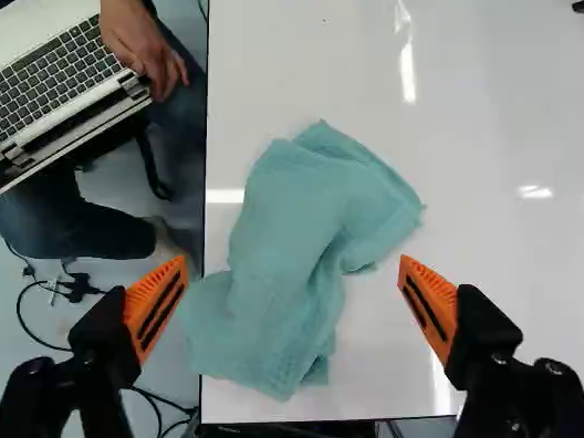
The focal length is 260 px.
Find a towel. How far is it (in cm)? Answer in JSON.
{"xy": [325, 210], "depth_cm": 22.1}
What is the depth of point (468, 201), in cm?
26.5
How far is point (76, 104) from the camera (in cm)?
43.9
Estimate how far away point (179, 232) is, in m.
1.01
